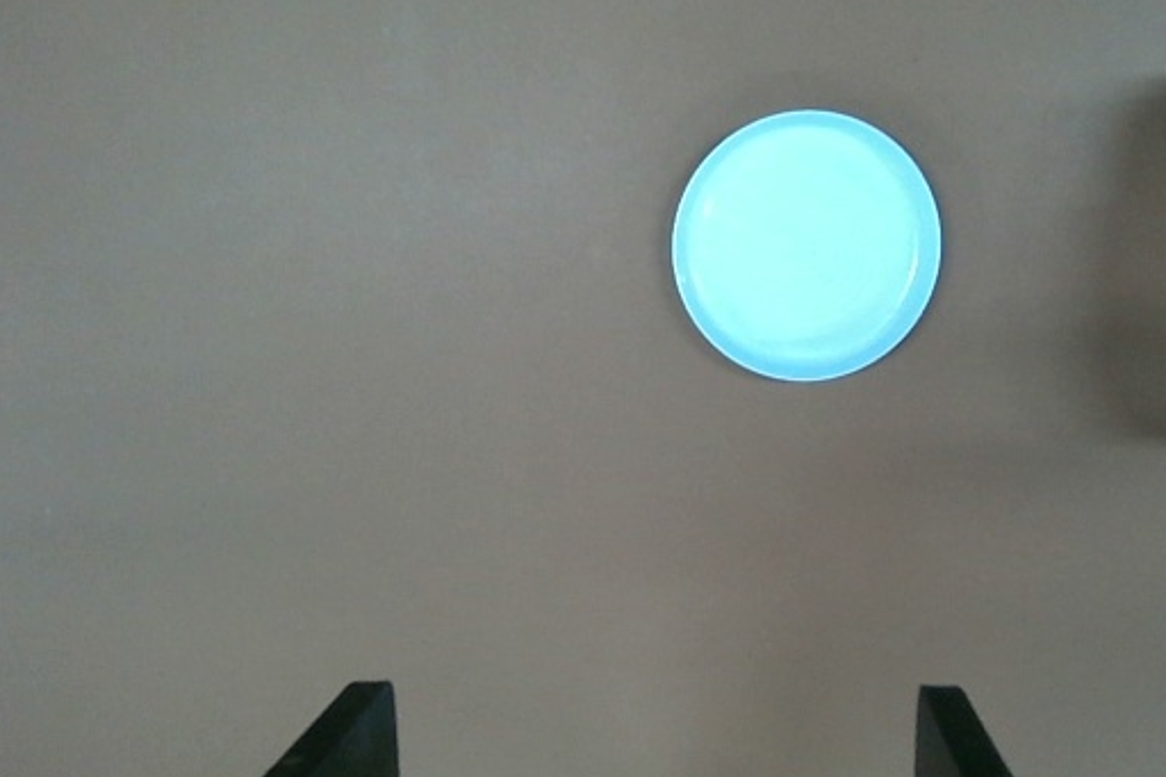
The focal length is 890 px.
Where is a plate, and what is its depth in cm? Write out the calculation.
Location: (807, 226)
Edge pixels: (672, 244), (941, 244)
Apparent size = 941 - 672 = 269 px
Physical size ≈ 18.6 cm
Distance from the camera = focal length · physical size / apparent size = 890 · 18.6 / 269 = 61.5 cm
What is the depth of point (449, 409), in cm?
66.0
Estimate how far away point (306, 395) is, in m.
0.662
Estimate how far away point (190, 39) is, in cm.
61.6
